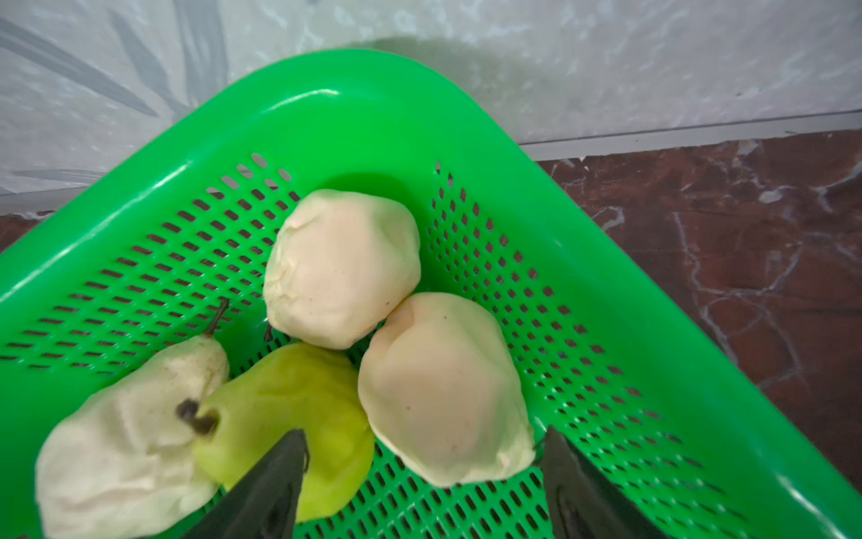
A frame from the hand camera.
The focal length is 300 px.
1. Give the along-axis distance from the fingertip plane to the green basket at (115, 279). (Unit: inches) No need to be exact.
2in
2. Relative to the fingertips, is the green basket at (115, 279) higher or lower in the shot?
higher
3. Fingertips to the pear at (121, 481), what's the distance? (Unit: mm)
124mm
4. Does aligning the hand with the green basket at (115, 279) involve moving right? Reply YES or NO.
NO
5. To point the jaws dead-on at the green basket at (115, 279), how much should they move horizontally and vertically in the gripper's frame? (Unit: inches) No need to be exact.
left: 5in, up: 1in
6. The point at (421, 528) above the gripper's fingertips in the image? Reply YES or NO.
NO
